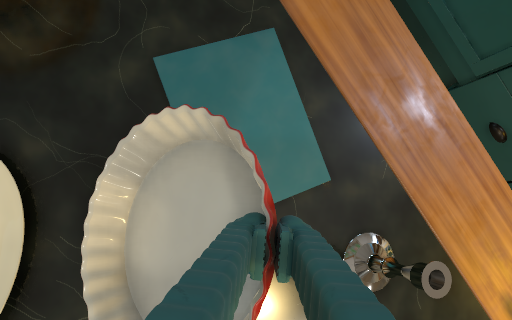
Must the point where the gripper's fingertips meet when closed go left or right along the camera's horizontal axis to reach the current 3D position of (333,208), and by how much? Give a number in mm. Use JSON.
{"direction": "right", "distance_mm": 105}

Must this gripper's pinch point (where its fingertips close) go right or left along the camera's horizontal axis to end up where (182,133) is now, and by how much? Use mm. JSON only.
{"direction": "left", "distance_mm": 91}

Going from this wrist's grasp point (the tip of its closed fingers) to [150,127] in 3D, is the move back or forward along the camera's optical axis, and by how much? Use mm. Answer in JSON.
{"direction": "forward", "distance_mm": 94}

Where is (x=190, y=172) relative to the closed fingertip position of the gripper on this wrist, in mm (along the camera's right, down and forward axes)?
(-82, -56, 91)

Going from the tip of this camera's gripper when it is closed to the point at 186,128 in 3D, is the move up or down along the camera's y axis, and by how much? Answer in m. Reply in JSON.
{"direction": "up", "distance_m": 0.102}

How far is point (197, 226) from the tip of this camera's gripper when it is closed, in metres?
0.100

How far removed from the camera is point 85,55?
18.90 inches

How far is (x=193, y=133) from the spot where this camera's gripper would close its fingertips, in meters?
0.151

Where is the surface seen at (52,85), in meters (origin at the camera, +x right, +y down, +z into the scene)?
(-0.261, -0.096, 0.465)

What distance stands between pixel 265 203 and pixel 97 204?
0.238 meters

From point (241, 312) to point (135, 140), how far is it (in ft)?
0.701

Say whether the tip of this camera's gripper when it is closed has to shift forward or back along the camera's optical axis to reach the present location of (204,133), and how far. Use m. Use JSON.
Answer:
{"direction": "forward", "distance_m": 0.078}

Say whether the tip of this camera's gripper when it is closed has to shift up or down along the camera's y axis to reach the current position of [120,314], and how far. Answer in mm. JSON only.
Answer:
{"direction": "down", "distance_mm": 94}

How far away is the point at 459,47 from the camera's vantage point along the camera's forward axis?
1404 millimetres

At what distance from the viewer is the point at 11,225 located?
41.5 cm

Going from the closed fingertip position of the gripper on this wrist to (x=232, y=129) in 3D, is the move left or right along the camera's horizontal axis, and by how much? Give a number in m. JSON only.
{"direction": "left", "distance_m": 0.033}

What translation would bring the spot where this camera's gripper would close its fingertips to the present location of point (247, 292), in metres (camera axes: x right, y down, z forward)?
(-0.020, 0.046, 0.021)

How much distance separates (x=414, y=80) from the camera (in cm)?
61.9

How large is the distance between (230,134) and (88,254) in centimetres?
22.8

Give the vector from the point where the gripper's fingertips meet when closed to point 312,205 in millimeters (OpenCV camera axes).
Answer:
(72, -1, 246)
